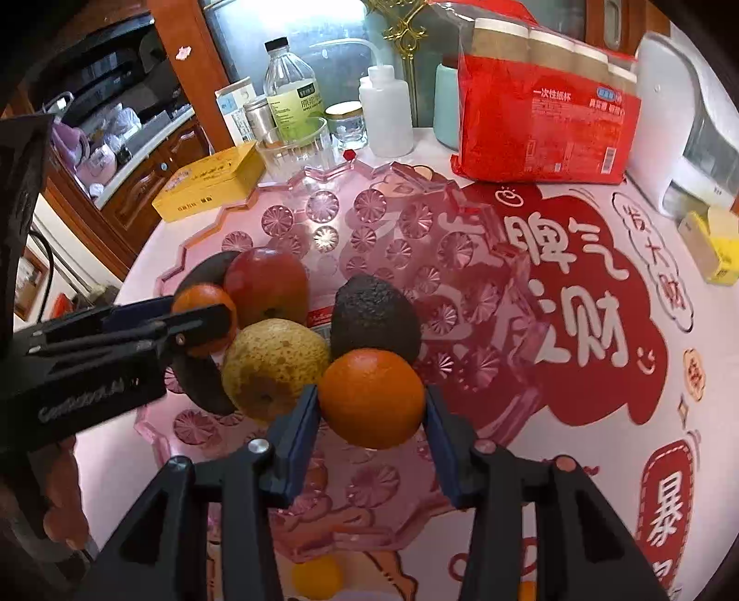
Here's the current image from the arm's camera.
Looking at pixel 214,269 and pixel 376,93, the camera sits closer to pixel 214,269.
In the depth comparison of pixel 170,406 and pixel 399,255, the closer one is pixel 170,406.
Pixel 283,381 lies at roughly 14.0 cm from the camera.
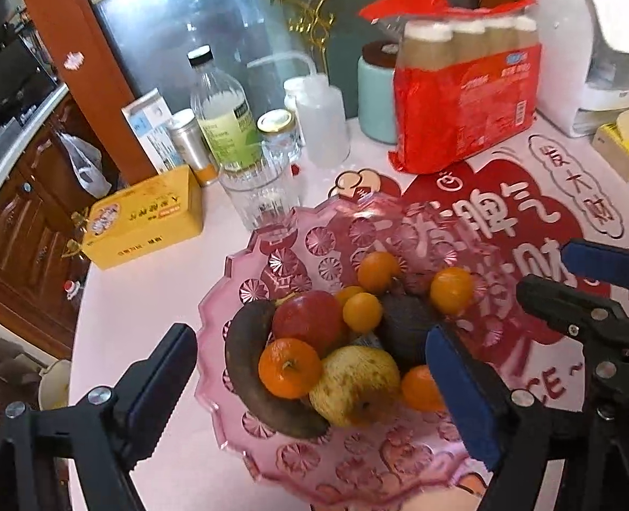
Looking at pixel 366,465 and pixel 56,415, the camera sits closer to pixel 56,415.
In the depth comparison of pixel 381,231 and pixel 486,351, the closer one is pixel 486,351.
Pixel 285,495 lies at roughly 23.4 cm from the camera.
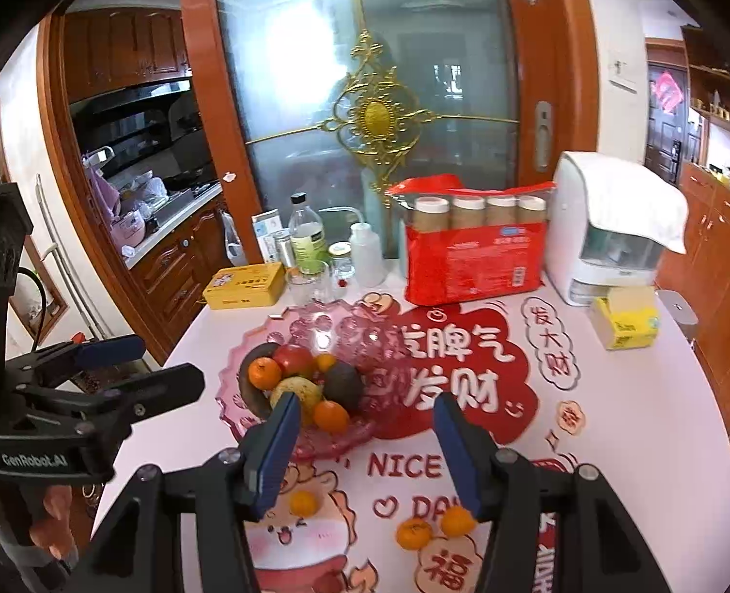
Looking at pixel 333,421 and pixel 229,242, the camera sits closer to pixel 333,421.
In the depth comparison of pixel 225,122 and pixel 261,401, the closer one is pixel 261,401.
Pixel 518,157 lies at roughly 52.1 cm from the camera.
